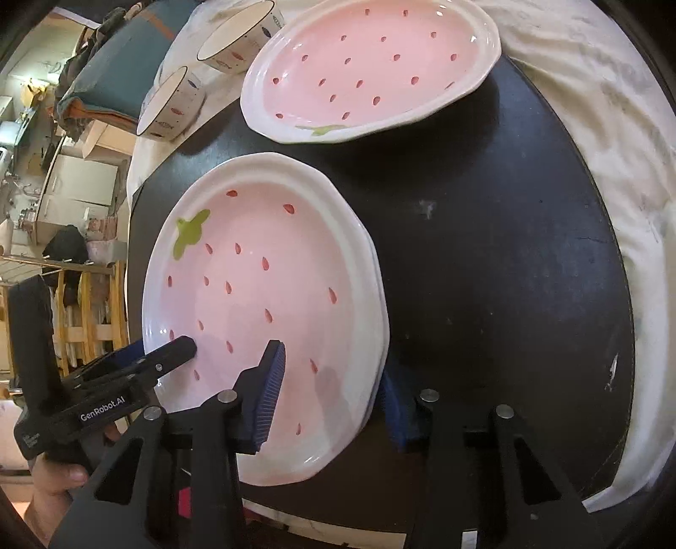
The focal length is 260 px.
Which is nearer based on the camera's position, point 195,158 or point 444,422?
point 444,422

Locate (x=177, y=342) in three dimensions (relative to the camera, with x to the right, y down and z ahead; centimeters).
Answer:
(-11.1, 4.5, 16.5)

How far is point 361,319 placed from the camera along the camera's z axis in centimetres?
10.0

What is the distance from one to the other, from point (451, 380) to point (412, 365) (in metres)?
0.022

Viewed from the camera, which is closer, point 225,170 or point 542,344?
point 542,344

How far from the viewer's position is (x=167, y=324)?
0.184 metres

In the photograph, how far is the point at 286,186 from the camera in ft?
0.419

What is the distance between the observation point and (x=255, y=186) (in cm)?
14.3

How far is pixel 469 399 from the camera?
0.106 meters

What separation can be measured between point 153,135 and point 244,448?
34.9cm

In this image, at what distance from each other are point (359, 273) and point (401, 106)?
11.2cm

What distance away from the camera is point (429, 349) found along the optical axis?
0.118 meters

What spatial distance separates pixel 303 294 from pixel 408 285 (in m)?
0.056

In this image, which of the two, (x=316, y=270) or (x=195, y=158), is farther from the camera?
(x=195, y=158)

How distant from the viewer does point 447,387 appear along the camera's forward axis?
0.368 ft

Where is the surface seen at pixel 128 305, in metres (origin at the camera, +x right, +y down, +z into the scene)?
(-0.284, 0.036, 0.291)

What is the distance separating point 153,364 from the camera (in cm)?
14.2

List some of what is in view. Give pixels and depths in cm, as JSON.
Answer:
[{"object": "pink strawberry plate", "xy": [262, 296], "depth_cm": 15.5}]
